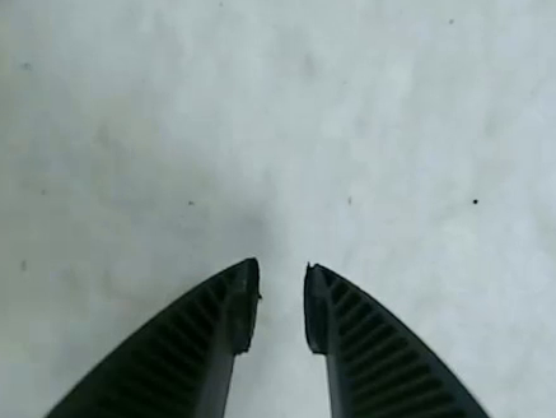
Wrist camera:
**Question:** Guess how far the spot at [41, 82] is from the lens. Answer in cm. Answer in JSON.
**Answer:** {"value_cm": 16.4}

**Question:** I'd like to know the distance between the spot at [365, 115] and the spot at [261, 151]. Answer in cm. Answer in JSON.
**Answer:** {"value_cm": 3.4}

**Question:** Is the spot at [261, 151] more distant from the camera than 10 centimeters? Answer in JSON.
**Answer:** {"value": true}

**Question:** depth of the spot at [225, 114]
Answer in cm. Answer in JSON.
**Answer:** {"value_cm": 17.1}

**Question:** How much distance separates the camera from the spot at [434, 231] in cm? Answer in JSON.
**Answer:** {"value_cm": 18.1}

**Question:** Range to the spot at [230, 227] in cm? Answer in JSON.
**Answer:** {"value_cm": 17.4}

